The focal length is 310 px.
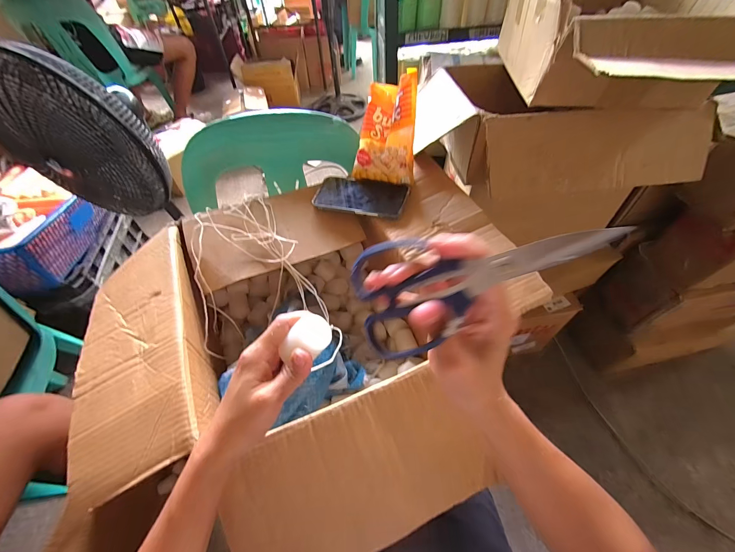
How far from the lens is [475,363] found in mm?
214

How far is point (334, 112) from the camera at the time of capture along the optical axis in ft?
7.844

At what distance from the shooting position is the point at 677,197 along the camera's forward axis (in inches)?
30.53

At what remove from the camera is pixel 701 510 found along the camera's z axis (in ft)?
2.755

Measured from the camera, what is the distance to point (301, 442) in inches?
13.28

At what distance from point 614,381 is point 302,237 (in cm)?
111.4

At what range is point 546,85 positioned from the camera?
0.521 metres

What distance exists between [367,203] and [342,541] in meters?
0.475

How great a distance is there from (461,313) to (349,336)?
39.4 centimetres

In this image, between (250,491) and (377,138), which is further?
(377,138)

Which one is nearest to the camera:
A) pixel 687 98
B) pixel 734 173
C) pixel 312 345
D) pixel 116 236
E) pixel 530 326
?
pixel 312 345

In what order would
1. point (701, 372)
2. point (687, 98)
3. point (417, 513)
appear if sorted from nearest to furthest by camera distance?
point (417, 513) < point (687, 98) < point (701, 372)

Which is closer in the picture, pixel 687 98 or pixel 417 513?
pixel 417 513

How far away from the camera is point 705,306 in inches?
36.58

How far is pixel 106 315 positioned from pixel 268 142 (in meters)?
0.426

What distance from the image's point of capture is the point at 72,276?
102.0cm

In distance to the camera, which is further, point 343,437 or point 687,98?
point 687,98

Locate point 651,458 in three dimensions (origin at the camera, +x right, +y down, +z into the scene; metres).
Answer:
(0.845, 0.541, 0.919)

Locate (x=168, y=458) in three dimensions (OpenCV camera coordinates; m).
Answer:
(-0.212, 0.195, 0.330)

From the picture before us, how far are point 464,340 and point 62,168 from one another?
1.075 metres

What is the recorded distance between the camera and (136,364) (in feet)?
1.311

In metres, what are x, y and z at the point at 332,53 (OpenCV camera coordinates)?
(-0.244, -1.572, 2.183)

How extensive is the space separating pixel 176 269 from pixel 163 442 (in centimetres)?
25.7
